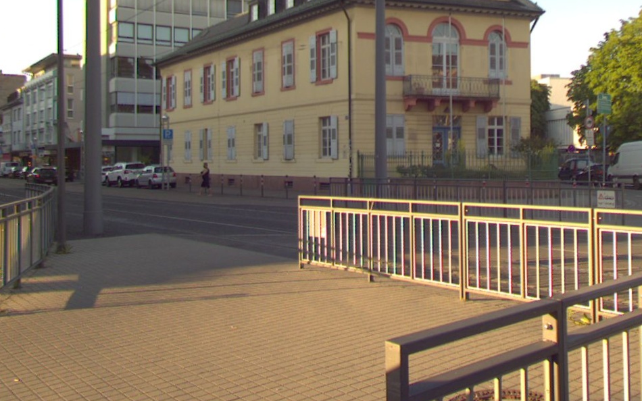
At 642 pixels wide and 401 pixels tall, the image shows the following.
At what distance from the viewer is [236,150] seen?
135ft

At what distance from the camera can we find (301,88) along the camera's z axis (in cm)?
3468

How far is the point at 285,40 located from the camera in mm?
35917

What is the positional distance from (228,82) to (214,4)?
27.7m

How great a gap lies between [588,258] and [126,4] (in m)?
60.7

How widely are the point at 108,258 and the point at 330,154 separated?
23.2m

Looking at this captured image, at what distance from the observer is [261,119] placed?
1515 inches

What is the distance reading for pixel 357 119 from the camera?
101 feet

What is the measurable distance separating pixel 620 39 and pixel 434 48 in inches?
1641

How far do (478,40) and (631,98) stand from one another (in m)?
44.8

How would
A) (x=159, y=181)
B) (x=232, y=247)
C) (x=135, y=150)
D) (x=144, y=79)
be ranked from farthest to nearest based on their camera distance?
(x=144, y=79), (x=135, y=150), (x=159, y=181), (x=232, y=247)

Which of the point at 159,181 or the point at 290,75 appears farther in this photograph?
the point at 159,181

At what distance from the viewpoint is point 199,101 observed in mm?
45792

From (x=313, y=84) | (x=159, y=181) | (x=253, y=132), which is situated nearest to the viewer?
(x=313, y=84)

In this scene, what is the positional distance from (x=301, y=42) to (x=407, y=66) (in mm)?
6272

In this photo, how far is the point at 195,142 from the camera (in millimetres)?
46561

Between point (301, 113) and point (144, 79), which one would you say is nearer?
point (301, 113)

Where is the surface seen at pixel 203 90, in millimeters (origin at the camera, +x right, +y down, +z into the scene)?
(-7796, -7188, 45195)

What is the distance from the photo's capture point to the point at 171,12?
6488 cm

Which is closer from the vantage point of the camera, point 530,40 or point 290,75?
point 530,40

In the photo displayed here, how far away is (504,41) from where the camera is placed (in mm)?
33025

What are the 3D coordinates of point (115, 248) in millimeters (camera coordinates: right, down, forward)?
(-3412, 747, 11628)

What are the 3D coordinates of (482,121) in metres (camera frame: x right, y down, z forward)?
(7.98, -3.80, 32.53)
